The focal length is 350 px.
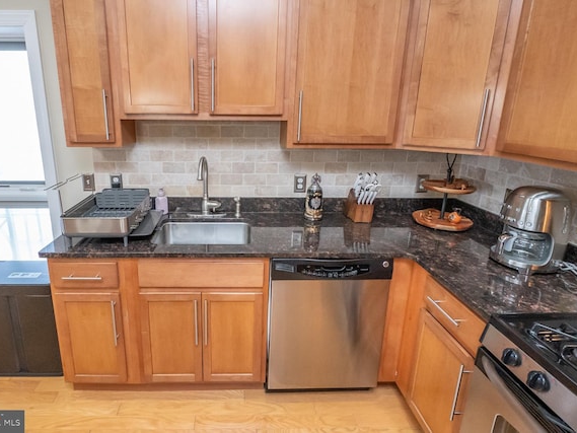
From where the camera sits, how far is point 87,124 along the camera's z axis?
1775 mm

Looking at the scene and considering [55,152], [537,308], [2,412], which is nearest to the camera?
[537,308]

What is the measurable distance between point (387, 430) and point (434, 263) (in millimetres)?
913

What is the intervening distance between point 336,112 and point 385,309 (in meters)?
1.06

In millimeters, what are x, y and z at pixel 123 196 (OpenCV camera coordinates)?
(-958, -117, 2015)

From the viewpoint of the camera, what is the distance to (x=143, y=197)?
6.66ft

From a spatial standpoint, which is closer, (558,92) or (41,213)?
(558,92)

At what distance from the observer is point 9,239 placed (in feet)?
7.87

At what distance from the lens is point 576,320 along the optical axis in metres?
1.20

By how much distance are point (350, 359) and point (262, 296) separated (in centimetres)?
60

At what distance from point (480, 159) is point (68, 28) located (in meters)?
2.32

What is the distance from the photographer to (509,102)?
152 centimetres

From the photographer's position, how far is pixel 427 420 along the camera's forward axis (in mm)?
1609

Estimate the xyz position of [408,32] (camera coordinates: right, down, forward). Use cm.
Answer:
(60, -92, 178)

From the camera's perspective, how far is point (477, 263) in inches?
63.9

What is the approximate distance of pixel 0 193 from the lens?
2236 millimetres

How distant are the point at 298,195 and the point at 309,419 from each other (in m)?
1.29

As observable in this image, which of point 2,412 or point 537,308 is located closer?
point 537,308

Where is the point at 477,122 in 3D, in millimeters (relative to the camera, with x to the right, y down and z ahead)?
(861, -431, 1637)

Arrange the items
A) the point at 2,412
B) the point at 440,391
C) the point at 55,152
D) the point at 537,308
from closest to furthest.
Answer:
1. the point at 537,308
2. the point at 440,391
3. the point at 2,412
4. the point at 55,152

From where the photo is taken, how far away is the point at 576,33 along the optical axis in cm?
122

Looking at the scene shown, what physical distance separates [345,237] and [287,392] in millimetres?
951

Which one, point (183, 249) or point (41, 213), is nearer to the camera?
point (183, 249)
